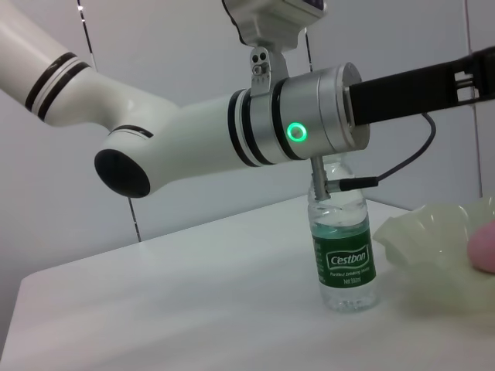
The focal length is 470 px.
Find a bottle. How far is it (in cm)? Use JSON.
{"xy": [339, 222], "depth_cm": 45.9}
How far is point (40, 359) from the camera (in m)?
0.51
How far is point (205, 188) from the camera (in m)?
0.90
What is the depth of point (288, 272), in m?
0.61
